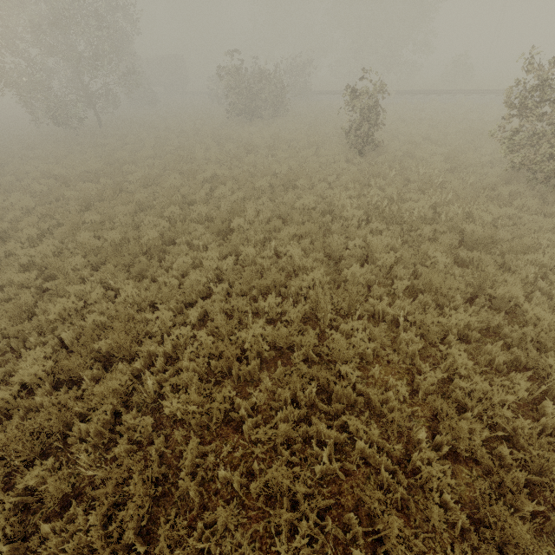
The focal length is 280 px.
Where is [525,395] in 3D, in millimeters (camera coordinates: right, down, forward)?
(3536, 1690, 3963)

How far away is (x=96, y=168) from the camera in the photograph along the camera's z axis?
49.1 feet

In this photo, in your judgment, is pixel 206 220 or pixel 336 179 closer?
pixel 206 220

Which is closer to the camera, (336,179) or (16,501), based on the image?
(16,501)

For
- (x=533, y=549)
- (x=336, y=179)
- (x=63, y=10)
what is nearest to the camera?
(x=533, y=549)

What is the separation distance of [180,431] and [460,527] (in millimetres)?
3762

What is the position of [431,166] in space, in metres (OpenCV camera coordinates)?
(5.77, -4.15, 10.41)

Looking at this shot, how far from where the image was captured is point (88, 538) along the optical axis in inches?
122

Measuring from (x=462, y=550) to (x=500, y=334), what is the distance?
357 centimetres

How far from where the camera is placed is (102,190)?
1182 centimetres

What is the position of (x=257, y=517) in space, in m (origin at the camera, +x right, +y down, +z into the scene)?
(-0.24, 2.99, 3.46)

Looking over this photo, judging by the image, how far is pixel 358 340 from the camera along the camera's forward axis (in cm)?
487

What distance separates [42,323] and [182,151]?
1318 cm

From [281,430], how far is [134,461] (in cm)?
198

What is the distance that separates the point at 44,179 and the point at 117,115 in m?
21.1

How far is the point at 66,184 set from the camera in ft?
44.7

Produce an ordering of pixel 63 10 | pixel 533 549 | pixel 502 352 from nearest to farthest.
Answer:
pixel 533 549 < pixel 502 352 < pixel 63 10

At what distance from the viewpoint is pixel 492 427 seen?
13.3ft

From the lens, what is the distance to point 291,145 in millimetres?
16047

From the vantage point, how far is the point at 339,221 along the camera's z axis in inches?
347

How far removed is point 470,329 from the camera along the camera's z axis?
208 inches

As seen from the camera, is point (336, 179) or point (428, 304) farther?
point (336, 179)

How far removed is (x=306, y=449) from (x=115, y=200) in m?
11.5
